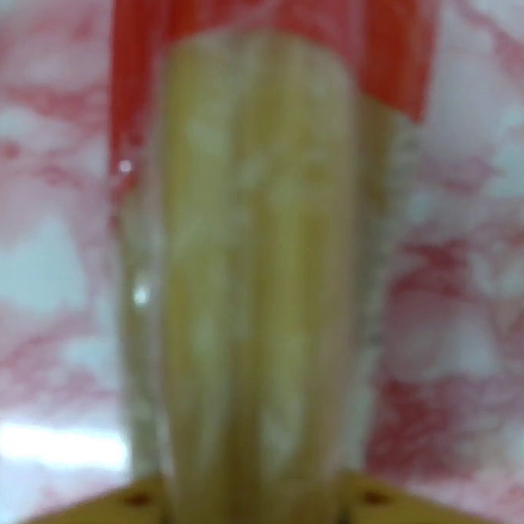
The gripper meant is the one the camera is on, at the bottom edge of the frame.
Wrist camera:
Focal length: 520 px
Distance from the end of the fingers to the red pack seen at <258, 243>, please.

55 millimetres.

